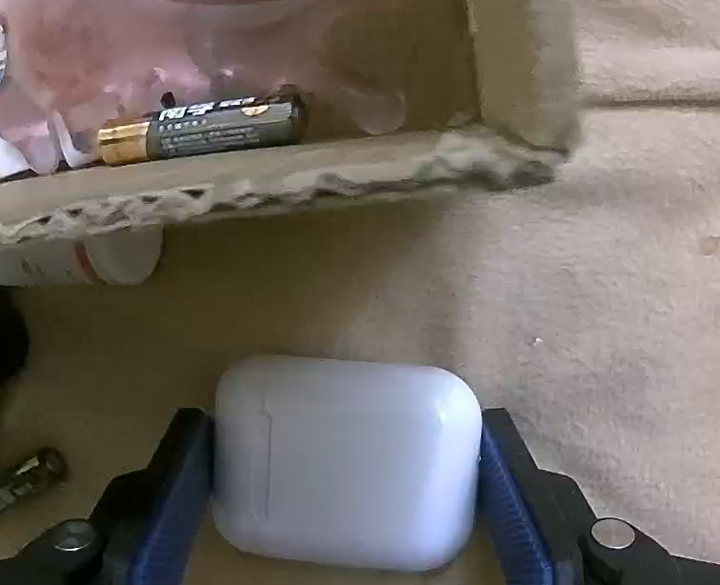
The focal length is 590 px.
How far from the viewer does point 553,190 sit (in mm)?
110

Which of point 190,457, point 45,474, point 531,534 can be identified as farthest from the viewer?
point 45,474

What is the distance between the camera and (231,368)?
0.348ft

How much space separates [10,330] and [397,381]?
100 millimetres

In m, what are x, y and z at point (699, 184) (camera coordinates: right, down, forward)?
(0.069, -0.021, 0.103)

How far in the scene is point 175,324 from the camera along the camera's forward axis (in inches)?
4.84

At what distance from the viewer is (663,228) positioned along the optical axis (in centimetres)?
10.5

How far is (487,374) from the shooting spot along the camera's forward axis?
0.361 feet

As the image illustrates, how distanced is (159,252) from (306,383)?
47 mm

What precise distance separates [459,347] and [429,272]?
1.6 centimetres

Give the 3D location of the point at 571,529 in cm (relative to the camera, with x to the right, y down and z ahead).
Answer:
(3.1, 3.5, 7.6)

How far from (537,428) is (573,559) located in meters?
0.039

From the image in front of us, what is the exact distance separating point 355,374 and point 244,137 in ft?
0.156

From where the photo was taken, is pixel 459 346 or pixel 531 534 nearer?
pixel 531 534

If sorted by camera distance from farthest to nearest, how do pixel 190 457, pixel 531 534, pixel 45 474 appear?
pixel 45 474
pixel 190 457
pixel 531 534

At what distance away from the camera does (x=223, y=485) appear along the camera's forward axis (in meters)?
0.103

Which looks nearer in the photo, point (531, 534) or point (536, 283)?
point (531, 534)

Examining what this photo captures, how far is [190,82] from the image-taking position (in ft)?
0.378

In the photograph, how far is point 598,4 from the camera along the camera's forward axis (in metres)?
0.109

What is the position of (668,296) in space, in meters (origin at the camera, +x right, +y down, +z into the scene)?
(0.061, 0.001, 0.104)

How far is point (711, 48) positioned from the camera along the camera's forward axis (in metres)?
0.103

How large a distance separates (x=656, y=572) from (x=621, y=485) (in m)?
0.041
